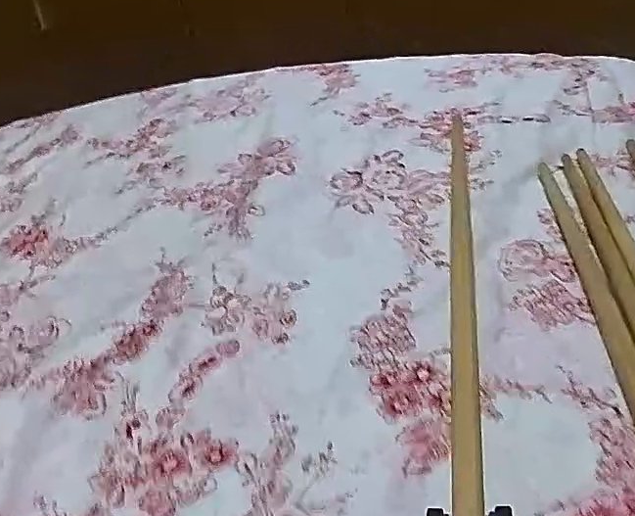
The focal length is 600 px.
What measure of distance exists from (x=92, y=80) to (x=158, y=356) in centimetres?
149.4

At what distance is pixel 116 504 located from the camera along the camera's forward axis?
5.53 inches

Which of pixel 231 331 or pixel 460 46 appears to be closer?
pixel 231 331

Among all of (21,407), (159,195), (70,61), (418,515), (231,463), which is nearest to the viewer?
(418,515)

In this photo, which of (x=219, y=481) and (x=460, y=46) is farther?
(x=460, y=46)

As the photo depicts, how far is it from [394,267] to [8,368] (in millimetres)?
137

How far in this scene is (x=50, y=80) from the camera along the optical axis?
1.480 meters

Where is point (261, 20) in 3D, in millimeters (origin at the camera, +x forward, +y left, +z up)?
(1324, 151, 549)

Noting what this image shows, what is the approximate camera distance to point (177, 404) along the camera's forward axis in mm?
161

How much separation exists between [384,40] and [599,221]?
1232 millimetres

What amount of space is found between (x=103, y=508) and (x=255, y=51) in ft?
4.452

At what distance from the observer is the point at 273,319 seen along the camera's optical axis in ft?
0.589

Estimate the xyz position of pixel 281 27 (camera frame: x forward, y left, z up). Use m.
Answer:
(1.334, 0.106, 0.532)

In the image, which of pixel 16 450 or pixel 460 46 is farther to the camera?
pixel 460 46

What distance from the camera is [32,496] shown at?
0.147 meters

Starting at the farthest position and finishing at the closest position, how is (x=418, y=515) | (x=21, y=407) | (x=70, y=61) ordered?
(x=70, y=61) → (x=21, y=407) → (x=418, y=515)

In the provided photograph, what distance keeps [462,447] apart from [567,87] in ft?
0.697

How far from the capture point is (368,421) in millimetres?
145

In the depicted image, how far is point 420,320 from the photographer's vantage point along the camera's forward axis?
16.8cm

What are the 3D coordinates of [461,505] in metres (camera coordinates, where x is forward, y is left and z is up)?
(0.117, -0.029, -0.052)

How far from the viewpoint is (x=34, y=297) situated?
21.7 centimetres

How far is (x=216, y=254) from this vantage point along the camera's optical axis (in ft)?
0.691

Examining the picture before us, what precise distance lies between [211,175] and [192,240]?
44mm
